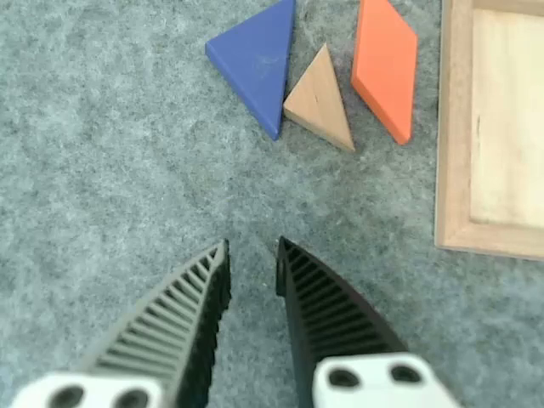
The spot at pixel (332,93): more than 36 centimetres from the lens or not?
No.

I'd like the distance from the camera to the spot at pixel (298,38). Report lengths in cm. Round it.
About 17 centimetres.

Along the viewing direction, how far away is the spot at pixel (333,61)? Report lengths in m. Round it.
About 0.17 metres.

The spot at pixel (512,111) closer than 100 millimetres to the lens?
No.

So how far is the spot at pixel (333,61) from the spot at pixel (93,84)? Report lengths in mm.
About 103 millimetres.

